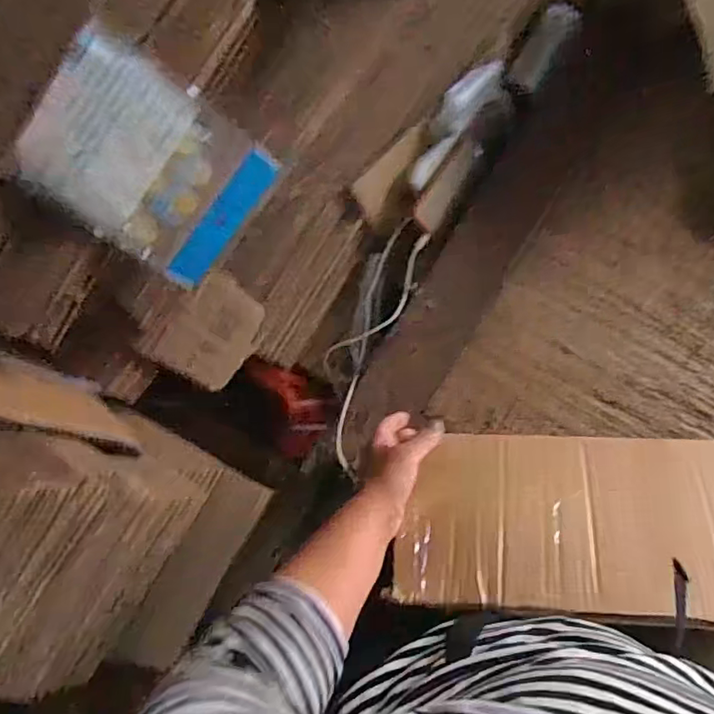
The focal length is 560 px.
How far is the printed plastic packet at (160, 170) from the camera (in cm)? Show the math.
Edge pixels: (42, 94), (244, 227)
Physical size ≈ 20.2 cm
Size in the image = √((244 - 42)² + (227 - 94)²) = 242 px
Distance from the camera = focal length · physical size / size in the image = 560 · 20.2 / 242 = 46.7 cm
